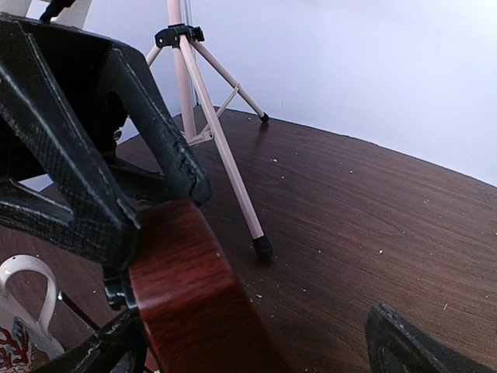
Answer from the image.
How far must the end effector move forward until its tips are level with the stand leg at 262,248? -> 17.5 cm
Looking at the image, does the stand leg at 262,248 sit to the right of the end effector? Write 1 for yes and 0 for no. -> 1
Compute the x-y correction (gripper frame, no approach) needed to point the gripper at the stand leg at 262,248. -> right by 1.0 cm, down by 9.2 cm
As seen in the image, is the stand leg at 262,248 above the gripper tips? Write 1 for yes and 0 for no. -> 1
